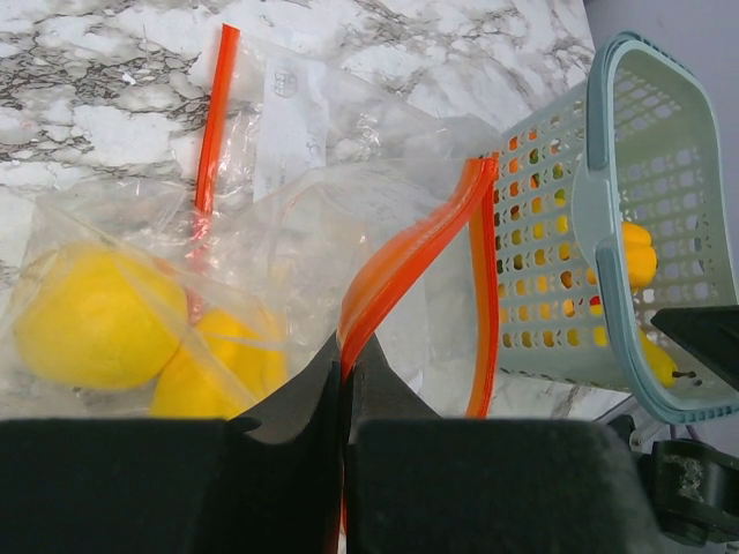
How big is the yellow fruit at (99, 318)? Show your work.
Actual size ≈ 10.0 cm
Edge pixels: (14, 294), (178, 340)
Size in pixels = sqrt((178 - 14)^2 + (340 - 294)^2) = 170 px
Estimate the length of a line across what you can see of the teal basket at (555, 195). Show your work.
Actual size ≈ 24.8 cm
Edge pixels: (607, 45), (620, 389)
Size in pixels = sqrt((620 - 607)^2 + (389 - 45)^2) = 344 px
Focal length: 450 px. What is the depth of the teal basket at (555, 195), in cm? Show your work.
Depth = focal length * actual size / size in pixels = 450 * 24.8 / 344 = 32.4 cm
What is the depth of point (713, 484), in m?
0.395
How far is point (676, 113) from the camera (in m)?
0.429
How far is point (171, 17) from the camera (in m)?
0.327
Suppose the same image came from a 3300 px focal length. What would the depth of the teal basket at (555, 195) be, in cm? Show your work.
Depth = focal length * actual size / size in pixels = 3300 * 24.8 / 344 = 237.9 cm
